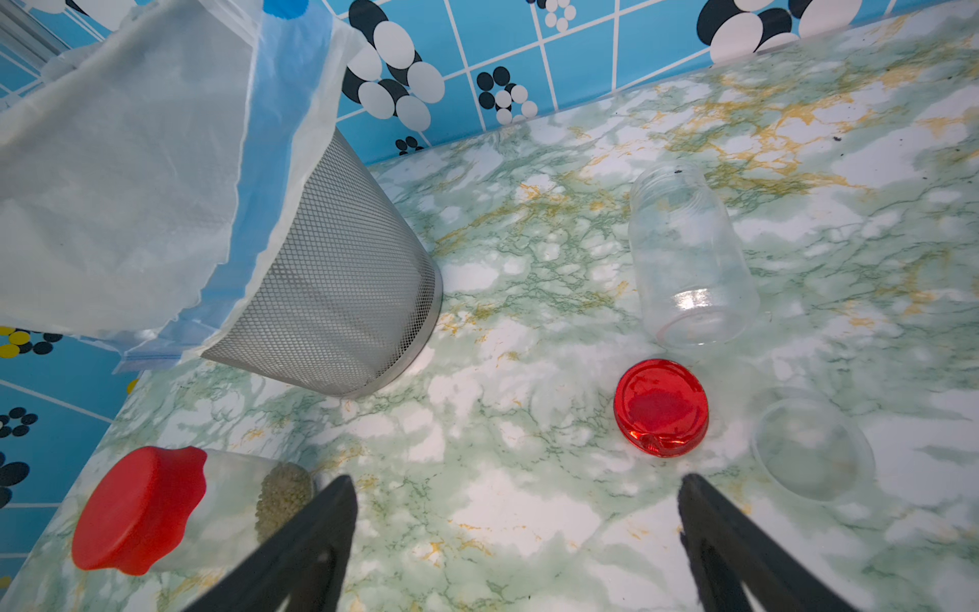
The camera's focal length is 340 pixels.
Poking the jar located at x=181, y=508 so it moves toward the image's vertical centre line: right or left side?
A) left
B) right
Answer: A)
Within the frame, could more equal-width items be lined up side by side to the left of the white bag located at x=161, y=154 than to its right?
A) no
B) yes
Answer: A)
Which half of the picture would contain the red lid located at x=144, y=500, left or right, after a flip that keeps the top and bottom edges where they are?
A) right
B) left
Answer: A)
